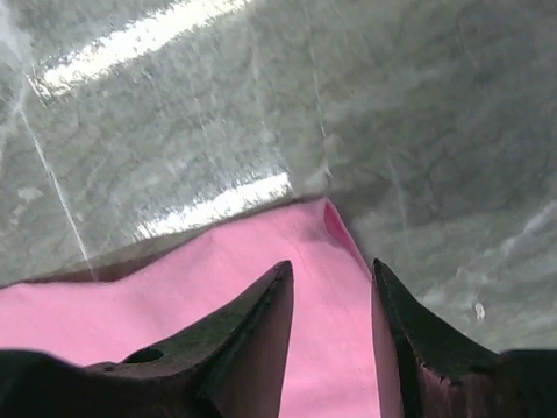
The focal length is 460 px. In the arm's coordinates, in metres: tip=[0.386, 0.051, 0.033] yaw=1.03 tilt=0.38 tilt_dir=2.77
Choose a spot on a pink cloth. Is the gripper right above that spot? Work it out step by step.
Pink cloth: pixel (93, 323)
Going straight down, the gripper lands at: (336, 238)
Error right in the picture ≈ -0.106 m
Error up in the picture ≈ -0.046 m
Picture right, in the arm's axes = (cos(yaw), sin(yaw)) = (cos(1.03), sin(1.03)) = (0.515, 0.857)
Picture up, in the arm's axes = (-sin(yaw), cos(yaw)) = (-0.857, 0.515)
Move = error right × picture right + error up × picture up = -0.106 × (0.515, 0.857) + (-0.046) × (-0.857, 0.515) = (-0.015, -0.115) m
Target = tip + move = (0.386, 0.051) + (-0.015, -0.115) = (0.371, -0.064) m
Length of the move = √((-0.015)² + (-0.115)²) = 0.116 m
Lined up (within 0.02 m)? 0.116 ≥ 0.02, so no
